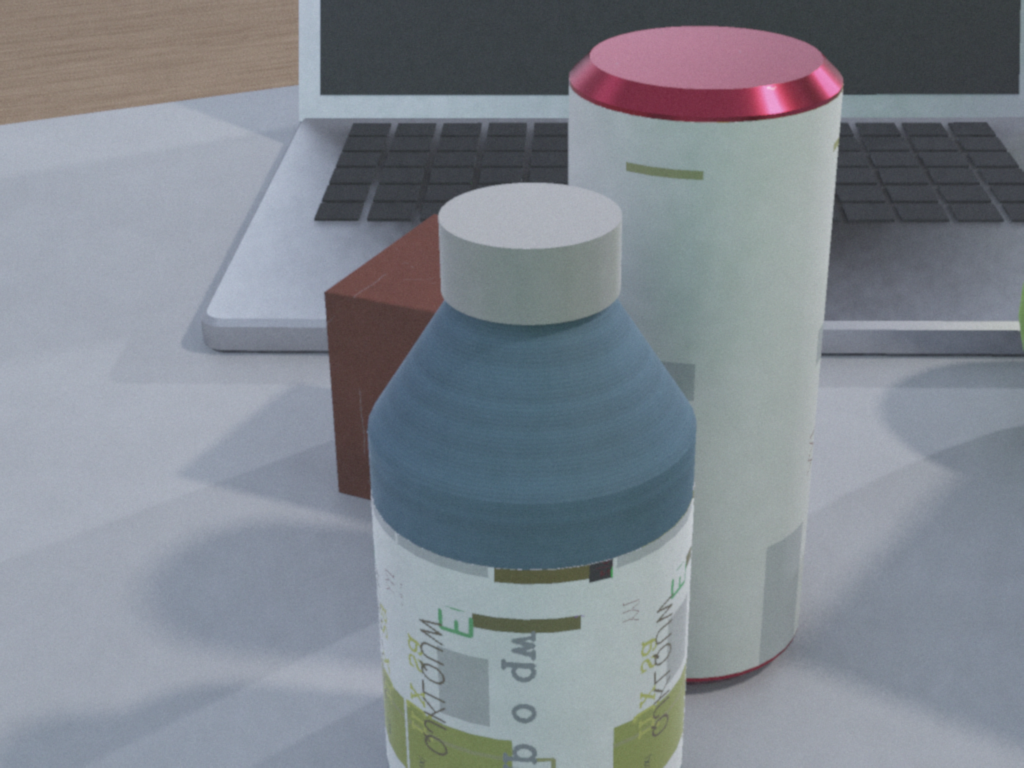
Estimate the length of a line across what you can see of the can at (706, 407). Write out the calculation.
Real span: about 13.9 cm
Edges: (706, 26), (706, 683)
Apparent span = 683 - 26 = 657 px
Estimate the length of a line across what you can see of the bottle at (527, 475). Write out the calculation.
Real span: about 5.5 cm
Edges: (370, 475), (693, 475)
Apparent span = 693 - 370 = 323 px
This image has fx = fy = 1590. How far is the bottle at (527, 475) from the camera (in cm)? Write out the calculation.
Distance = focal length * real span / apparent span = 1590 * 5.5 / 323 = 27.1 cm
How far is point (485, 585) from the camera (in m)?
0.26
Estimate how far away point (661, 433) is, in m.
0.26
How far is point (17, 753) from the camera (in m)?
0.33
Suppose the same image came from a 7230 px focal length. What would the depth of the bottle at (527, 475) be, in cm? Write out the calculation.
Distance = focal length * real span / apparent span = 7230 * 5.5 / 323 = 123.1 cm
